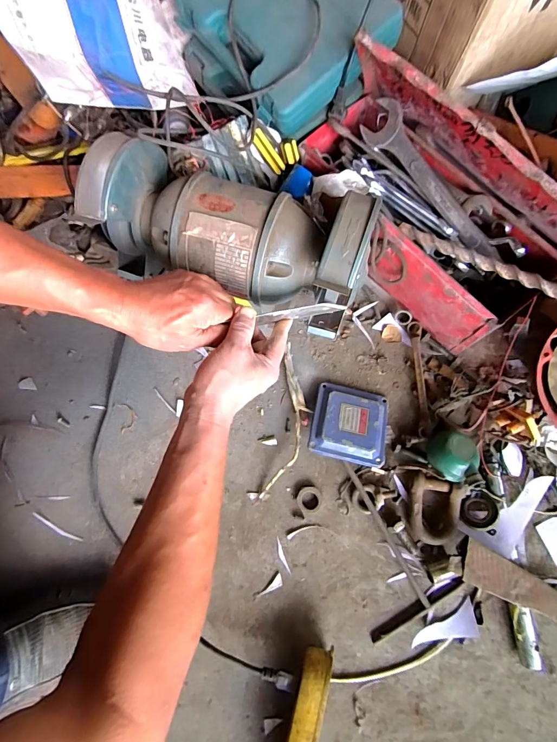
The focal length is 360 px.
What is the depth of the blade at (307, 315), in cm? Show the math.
Opposite edges: (256, 321), (345, 306)
Physical size ≈ 10.8 cm
Size in the image = √((345 - 256)² + (321 - 306)²) = 90 px
Distance = focal length · physical size / size in the image = 360 · 10.8 / 90 = 43.2 cm
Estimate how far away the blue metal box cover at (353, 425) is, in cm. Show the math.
Opposite edges: (312, 416), (386, 434)
Physical size ≈ 11.2 cm
Size in the image = √((386 - 312)² + (434 - 416)²) = 76 px
Distance = focal length · physical size / size in the image = 360 · 11.2 / 76 = 53.1 cm
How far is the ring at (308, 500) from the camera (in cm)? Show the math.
Opposite edges: (308, 485), (308, 517)
Physical size ≈ 4.6 cm
Size in the image = 517 - 485 = 32 px
Distance = focal length · physical size / size in the image = 360 · 4.6 / 32 = 51.7 cm
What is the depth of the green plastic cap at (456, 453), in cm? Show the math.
Opposite edges: (452, 429), (452, 482)
Physical size ≈ 7.3 cm
Size in the image = 482 - 429 = 53 px
Distance = focal length · physical size / size in the image = 360 · 7.3 / 53 = 49.6 cm
